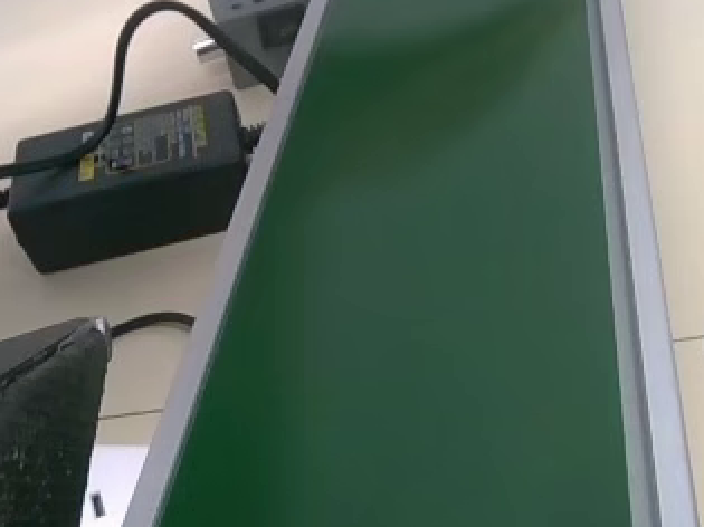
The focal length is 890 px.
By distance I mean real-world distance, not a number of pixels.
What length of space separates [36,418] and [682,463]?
0.372 feet

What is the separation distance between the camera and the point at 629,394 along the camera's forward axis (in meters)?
0.162

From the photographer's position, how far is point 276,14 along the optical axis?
16.04 inches

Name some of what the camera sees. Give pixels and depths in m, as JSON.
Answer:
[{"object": "power adapter", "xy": [119, 161], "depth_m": 0.345}]

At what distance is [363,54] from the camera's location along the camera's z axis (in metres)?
0.270

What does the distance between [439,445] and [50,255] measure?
0.233 metres

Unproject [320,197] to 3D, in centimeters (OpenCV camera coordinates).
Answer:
(-0.8, -1.6, 22.1)

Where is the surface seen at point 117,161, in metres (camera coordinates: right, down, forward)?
(-0.092, -0.040, 0.345)

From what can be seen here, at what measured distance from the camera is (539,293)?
0.184m

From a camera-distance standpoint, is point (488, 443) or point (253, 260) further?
point (253, 260)

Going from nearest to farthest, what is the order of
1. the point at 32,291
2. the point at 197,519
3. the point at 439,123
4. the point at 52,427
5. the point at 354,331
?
1. the point at 52,427
2. the point at 197,519
3. the point at 354,331
4. the point at 439,123
5. the point at 32,291

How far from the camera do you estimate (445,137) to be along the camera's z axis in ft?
0.754

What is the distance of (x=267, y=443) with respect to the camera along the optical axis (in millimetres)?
169

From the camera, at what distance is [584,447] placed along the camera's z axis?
0.156 m

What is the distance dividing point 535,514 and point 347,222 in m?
0.089

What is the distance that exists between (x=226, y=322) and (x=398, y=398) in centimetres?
4.6

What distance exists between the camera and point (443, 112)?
238 mm
